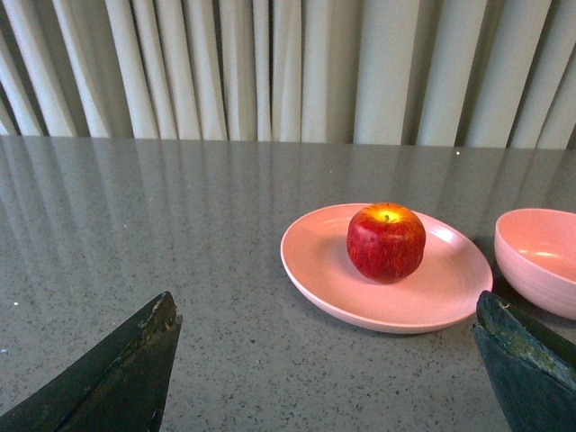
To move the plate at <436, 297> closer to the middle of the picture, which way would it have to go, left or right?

left

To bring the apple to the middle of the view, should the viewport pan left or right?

right

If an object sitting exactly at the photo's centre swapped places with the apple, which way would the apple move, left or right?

left

